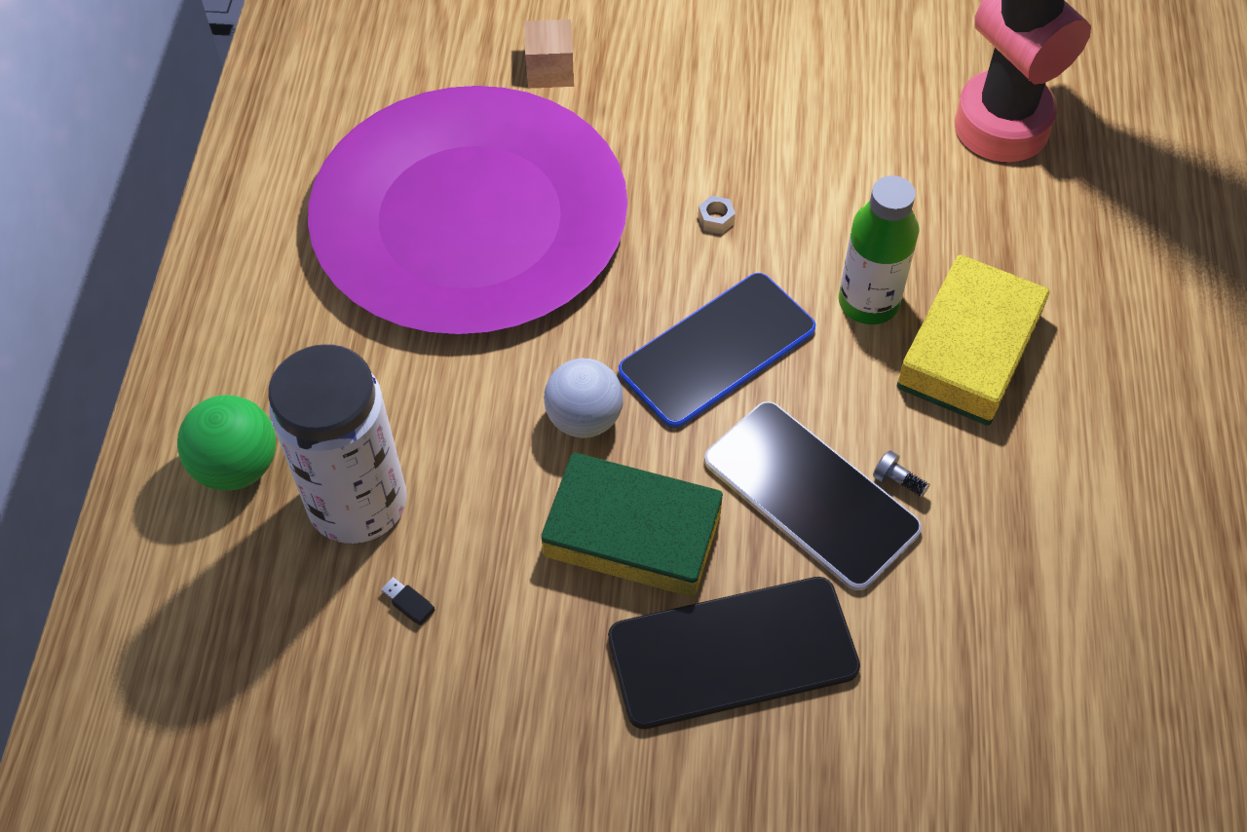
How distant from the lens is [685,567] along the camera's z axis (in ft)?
3.295

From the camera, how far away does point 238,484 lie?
103.8 cm

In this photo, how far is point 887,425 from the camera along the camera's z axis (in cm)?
109.6

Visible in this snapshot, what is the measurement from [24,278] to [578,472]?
0.574 meters

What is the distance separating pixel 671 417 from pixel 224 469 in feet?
1.033

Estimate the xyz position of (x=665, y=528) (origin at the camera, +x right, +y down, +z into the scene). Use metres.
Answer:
(0.029, 0.076, 1.020)

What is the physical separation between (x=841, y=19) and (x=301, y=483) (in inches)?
25.50

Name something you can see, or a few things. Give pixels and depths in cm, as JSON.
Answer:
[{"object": "sponge", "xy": [972, 339], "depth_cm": 109.4}]

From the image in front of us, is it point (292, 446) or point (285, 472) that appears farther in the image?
point (285, 472)

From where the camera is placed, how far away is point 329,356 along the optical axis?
3.105 ft

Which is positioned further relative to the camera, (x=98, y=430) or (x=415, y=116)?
(x=98, y=430)

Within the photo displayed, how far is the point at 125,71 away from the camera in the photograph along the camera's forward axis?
58.50 inches

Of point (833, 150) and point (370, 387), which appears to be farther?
point (833, 150)

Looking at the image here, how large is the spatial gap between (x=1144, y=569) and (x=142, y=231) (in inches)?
41.29

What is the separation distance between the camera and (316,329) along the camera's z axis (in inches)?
44.98

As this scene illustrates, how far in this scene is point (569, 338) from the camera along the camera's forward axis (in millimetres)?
1137

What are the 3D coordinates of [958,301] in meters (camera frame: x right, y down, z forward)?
(0.247, -0.084, 1.112)

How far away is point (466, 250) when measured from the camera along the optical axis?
1.177 metres
